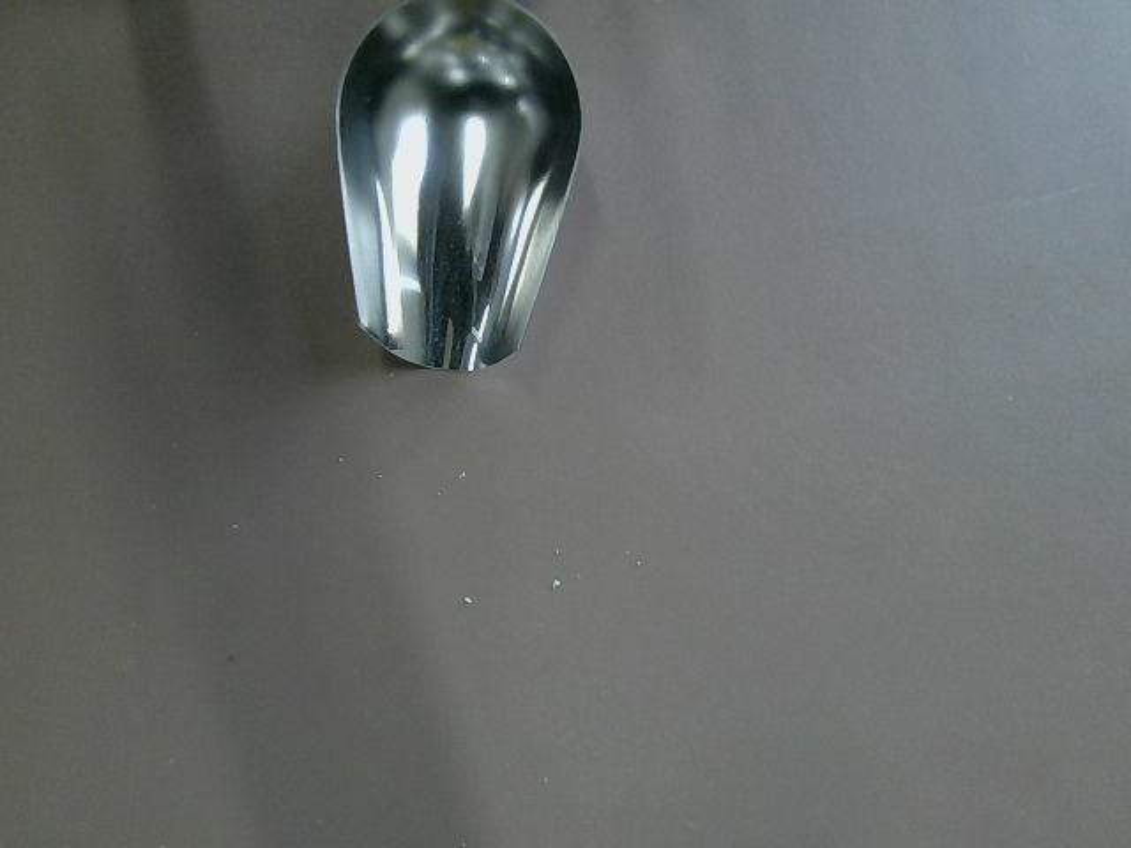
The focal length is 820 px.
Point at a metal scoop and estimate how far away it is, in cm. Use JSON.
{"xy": [456, 193], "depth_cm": 33.6}
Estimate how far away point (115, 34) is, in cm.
35.3
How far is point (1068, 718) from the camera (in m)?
0.370
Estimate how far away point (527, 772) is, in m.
0.362
